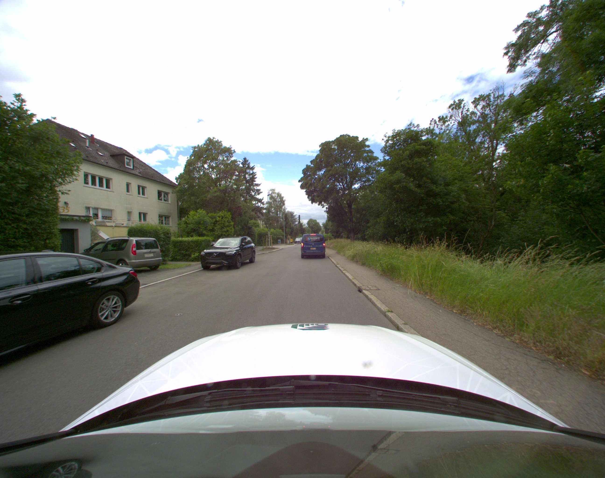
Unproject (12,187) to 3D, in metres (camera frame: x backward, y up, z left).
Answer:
(-7.37, 1.60, 9.57)

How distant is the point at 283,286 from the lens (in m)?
7.26

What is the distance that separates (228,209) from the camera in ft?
86.0

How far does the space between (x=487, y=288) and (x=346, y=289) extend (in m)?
3.33

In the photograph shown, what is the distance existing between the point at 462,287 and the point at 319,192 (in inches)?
1299

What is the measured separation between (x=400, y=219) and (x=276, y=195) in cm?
5648

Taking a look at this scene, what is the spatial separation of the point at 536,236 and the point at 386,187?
956 cm

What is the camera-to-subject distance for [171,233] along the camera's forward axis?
47.0 ft

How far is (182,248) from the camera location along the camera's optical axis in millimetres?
15800

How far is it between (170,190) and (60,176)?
72.0 feet

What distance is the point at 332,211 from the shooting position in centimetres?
3961

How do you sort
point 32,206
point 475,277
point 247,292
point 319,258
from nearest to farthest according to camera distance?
point 475,277
point 247,292
point 32,206
point 319,258

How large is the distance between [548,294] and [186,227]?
2750 centimetres

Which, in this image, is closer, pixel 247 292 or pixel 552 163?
pixel 247 292

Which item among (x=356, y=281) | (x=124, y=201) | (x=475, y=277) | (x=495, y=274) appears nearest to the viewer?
(x=495, y=274)

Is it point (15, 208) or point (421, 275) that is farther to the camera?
point (15, 208)

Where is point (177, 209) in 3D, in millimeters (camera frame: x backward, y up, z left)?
(-30162, 3651, 17292)

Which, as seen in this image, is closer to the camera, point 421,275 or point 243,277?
point 421,275

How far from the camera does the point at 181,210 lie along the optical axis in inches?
1356

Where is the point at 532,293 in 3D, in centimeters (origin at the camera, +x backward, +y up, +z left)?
(-331, -81, -330)

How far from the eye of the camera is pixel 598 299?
337 centimetres

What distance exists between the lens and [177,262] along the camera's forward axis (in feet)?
49.1

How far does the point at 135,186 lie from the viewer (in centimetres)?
2421
